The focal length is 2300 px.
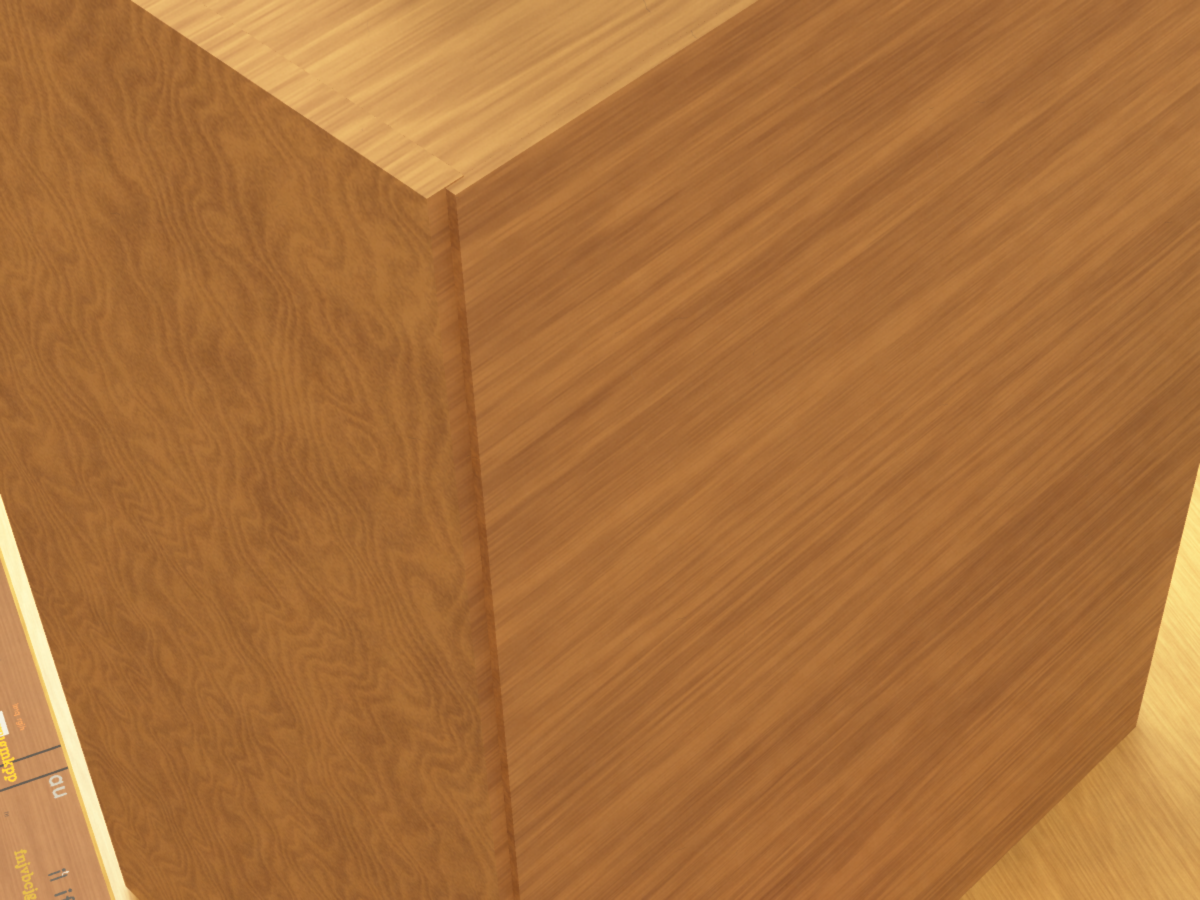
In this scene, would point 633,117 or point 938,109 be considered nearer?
point 633,117

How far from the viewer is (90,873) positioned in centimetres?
201.6

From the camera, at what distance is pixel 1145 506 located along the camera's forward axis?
1.028 metres

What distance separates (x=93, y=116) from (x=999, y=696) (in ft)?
1.714

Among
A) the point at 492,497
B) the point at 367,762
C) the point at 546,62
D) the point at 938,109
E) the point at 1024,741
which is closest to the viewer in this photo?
the point at 546,62

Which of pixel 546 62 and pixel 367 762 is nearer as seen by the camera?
pixel 546 62

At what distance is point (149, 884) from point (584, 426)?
0.556 metres

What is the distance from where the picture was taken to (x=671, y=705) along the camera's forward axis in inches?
30.62

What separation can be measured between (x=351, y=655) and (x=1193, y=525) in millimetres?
688

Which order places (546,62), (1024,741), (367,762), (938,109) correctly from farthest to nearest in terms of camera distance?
1. (1024,741)
2. (367,762)
3. (938,109)
4. (546,62)

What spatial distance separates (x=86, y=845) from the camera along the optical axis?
203.6 cm

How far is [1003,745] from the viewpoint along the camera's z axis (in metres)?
1.057

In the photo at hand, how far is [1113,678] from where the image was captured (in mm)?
1127

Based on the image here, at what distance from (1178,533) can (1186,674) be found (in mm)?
165

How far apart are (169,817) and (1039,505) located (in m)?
0.403

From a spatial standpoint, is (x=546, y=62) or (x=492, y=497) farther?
(x=492, y=497)

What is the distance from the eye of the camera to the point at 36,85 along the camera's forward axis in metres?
0.679

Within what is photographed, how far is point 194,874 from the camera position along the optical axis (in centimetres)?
103.8

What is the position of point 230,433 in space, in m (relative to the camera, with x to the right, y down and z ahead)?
(-0.115, -0.005, 0.716)

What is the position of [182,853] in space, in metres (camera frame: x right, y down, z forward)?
(-0.188, 0.181, 1.033)

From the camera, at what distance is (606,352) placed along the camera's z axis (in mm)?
632

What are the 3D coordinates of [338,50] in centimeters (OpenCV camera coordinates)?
(-6.7, -10.2, 58.6)

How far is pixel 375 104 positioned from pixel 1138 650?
0.673m
